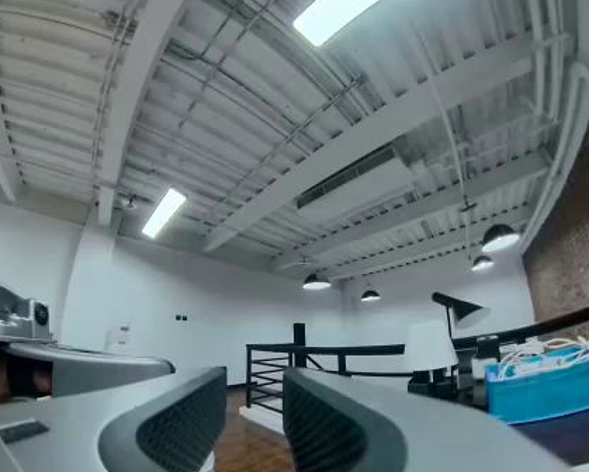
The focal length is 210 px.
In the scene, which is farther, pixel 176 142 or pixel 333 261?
pixel 333 261

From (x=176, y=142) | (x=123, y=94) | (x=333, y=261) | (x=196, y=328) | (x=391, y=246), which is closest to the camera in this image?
(x=123, y=94)

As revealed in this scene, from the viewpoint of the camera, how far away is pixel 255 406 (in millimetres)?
2058

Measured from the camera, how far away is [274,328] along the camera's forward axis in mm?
4241

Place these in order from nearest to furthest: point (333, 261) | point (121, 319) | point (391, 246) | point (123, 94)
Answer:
point (123, 94) → point (121, 319) → point (391, 246) → point (333, 261)

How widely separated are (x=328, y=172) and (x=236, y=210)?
154.6 centimetres

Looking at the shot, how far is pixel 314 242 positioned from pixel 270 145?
243.3 cm

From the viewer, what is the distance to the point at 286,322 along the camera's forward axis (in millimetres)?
4506

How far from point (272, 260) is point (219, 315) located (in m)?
1.775

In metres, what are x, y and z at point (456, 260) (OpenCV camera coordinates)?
(3.696, 0.467, 4.357)

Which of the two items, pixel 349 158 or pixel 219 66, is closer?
pixel 219 66

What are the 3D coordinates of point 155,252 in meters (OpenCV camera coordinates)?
(-2.310, 0.231, 3.070)

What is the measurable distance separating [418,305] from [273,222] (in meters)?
3.888

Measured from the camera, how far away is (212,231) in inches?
138.21

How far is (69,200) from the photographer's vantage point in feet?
7.361

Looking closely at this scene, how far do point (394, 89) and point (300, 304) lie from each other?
14.799 ft

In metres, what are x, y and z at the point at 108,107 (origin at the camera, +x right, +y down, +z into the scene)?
(-1.632, -1.261, 1.377)

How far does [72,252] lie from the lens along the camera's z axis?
2.161m

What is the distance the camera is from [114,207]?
2.627 metres

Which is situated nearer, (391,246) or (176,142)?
(176,142)

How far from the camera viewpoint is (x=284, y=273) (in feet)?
16.469

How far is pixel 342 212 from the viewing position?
2.758 metres

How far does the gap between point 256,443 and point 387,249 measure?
4.384 metres
